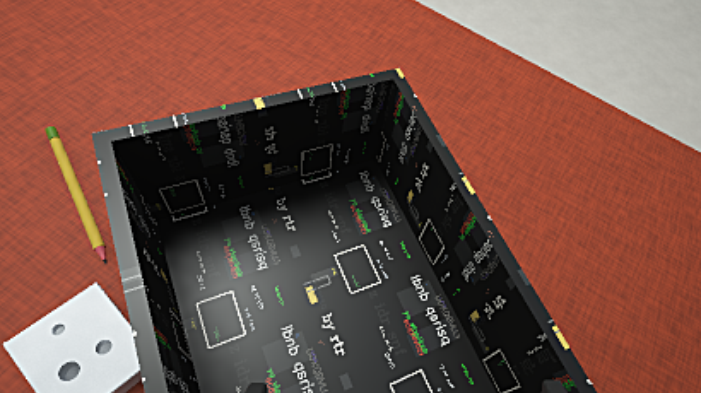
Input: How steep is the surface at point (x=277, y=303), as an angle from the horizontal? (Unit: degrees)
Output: 0
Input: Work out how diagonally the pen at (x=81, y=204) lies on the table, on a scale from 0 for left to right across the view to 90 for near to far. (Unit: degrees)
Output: 59
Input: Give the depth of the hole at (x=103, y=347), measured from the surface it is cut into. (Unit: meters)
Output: 0.006
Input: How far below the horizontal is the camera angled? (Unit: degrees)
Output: 59
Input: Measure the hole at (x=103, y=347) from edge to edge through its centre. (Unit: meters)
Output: 0.009
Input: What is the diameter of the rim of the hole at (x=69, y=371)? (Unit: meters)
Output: 0.011
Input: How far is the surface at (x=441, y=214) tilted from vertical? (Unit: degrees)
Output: 0
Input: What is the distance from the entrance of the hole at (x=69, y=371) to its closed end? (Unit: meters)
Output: 0.010
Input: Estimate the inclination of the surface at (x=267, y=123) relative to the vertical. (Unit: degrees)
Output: 0
